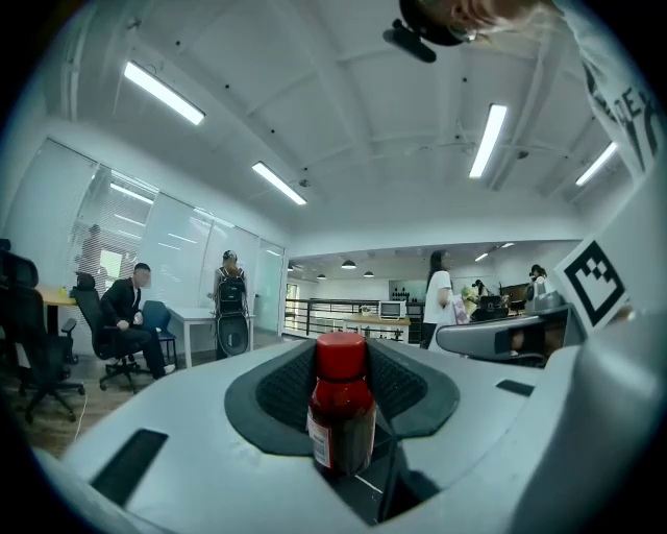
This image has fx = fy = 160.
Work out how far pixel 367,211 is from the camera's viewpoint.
The camera sees pixel 367,211 at a depth of 361 cm.
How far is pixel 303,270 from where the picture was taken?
The distance from the camera to pixel 303,270 comes out to 586 cm.
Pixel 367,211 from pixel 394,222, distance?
distance from pixel 367,211 to pixel 394,222 is roughly 71 cm
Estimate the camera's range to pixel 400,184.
Pixel 400,184 is at a depth of 338 cm.
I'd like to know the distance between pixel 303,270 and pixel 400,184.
The straight-line distance between pixel 303,270 and pixel 400,184 is 431 cm.
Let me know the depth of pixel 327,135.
Pixel 327,135 sits 231 cm from the camera.
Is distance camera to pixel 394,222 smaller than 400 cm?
Yes.
